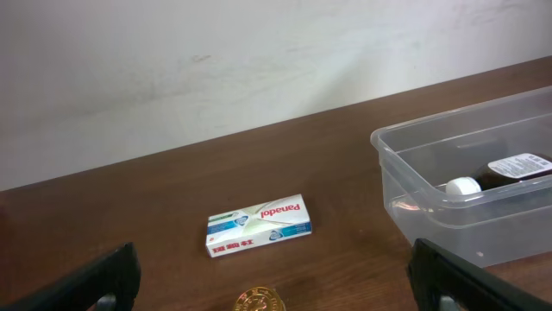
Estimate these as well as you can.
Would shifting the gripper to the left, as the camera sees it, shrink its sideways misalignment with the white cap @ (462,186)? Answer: No
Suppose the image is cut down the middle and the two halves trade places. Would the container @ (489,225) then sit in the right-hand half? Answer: No
